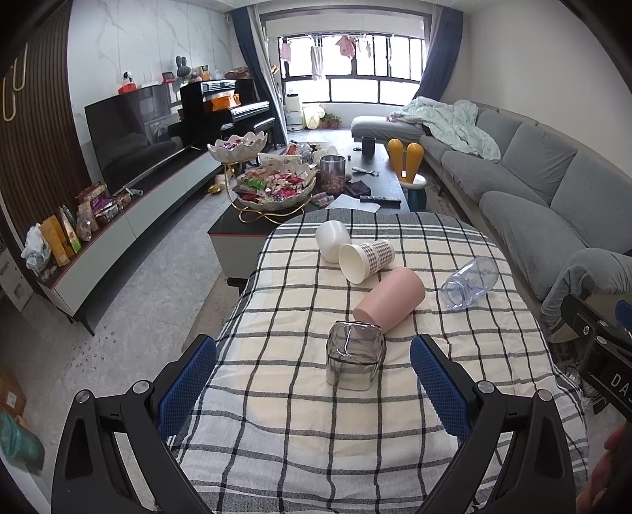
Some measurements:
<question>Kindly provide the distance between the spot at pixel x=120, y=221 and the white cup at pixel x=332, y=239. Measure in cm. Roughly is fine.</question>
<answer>135 centimeters</answer>
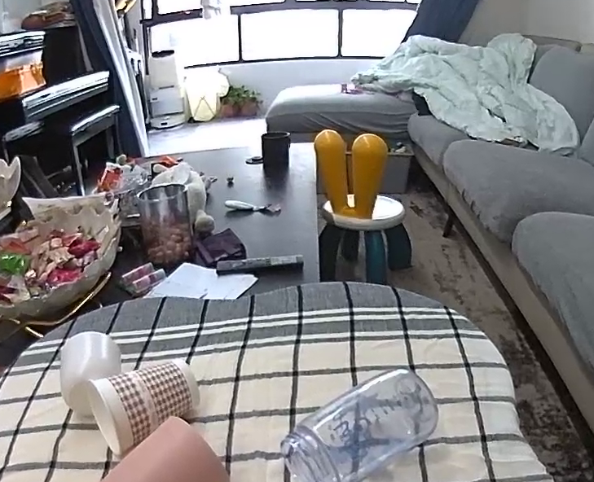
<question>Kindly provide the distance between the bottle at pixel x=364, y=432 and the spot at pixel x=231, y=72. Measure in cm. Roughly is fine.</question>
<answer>484 centimeters</answer>
